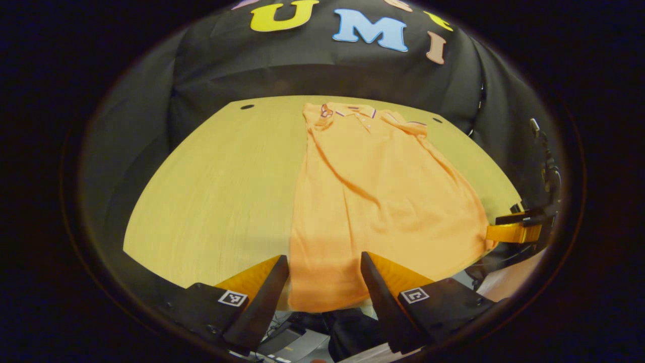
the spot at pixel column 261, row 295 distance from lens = 7.2 centimeters
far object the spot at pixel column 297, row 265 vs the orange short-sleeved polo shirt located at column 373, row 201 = The orange short-sleeved polo shirt located at column 373, row 201
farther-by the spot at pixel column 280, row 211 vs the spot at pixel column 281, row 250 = 4.1 centimeters
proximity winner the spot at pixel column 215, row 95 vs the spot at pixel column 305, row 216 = The spot at pixel column 305, row 216
